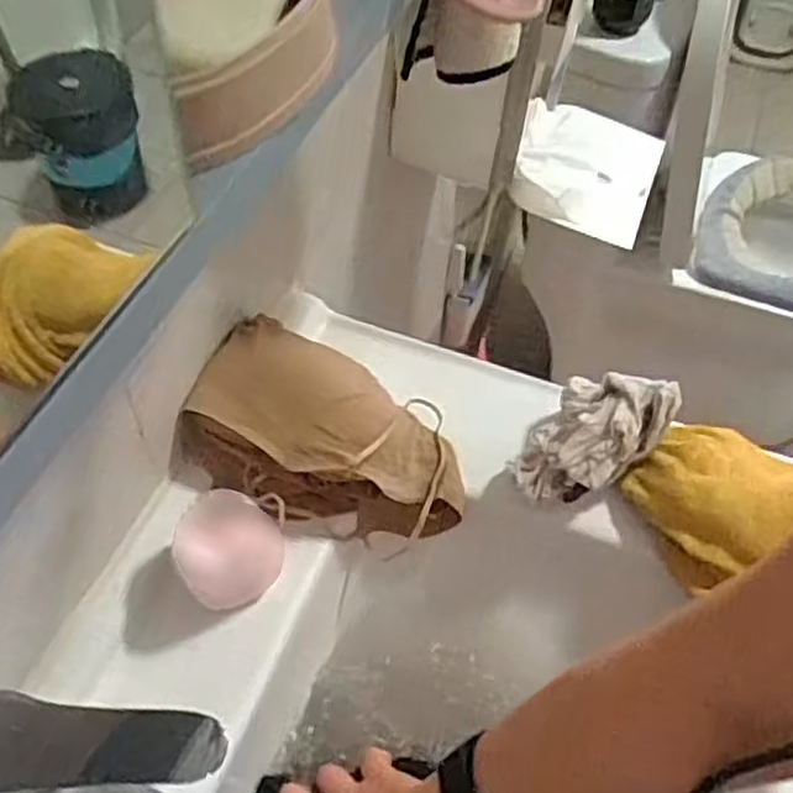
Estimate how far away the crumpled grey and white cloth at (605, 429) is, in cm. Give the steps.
Endpoints: (638, 375), (539, 500)
Actual size ~ 11.4 cm
Size in pixels = sqrt((638 - 539)**2 + (500 - 375)**2) = 159 px
Focal length ~ 830 px
Distance = focal length * actual size / size in pixels = 830 * 11.4 / 159 = 59.5 cm
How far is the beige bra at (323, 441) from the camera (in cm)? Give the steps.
Endpoints: (193, 383), (462, 518)
Actual size ~ 21.3 cm
Size in pixels = sqrt((462 - 193)**2 + (518 - 383)**2) = 301 px
Distance = focal length * actual size / size in pixels = 830 * 21.3 / 301 = 58.7 cm
